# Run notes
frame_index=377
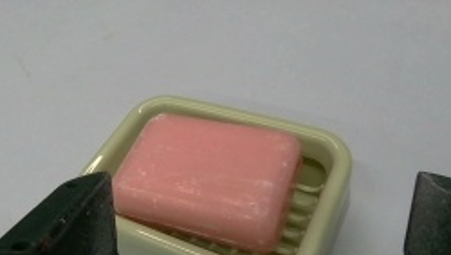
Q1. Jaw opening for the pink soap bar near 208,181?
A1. 0.053 metres

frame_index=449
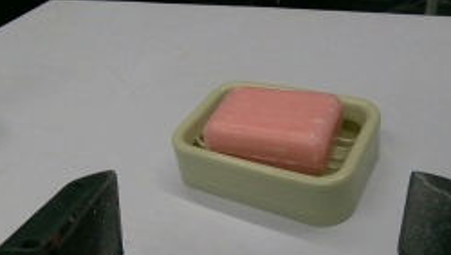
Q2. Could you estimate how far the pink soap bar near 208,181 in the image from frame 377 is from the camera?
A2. 0.163 metres

